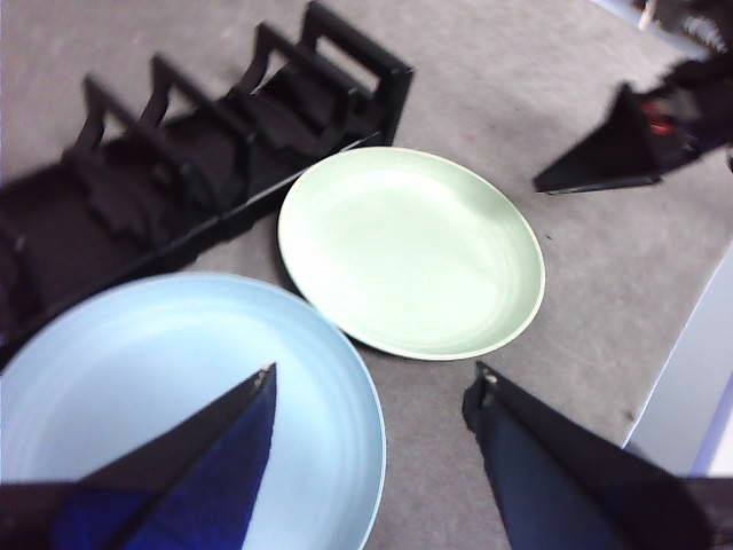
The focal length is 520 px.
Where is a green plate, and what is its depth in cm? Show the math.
Location: (403, 245)
Opposite edges: (289, 192), (534, 315)
Size in pixels = sqrt((534 - 289)**2 + (315 - 192)**2) = 274 px
True size ~ 19.8 cm
Distance from the camera = focal length * true size / size in pixels = 520 * 19.8 / 274 = 37.6 cm
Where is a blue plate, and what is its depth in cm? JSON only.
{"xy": [128, 363], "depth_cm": 30.8}
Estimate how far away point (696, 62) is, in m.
0.327
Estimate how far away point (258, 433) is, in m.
0.096
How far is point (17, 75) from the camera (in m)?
0.435
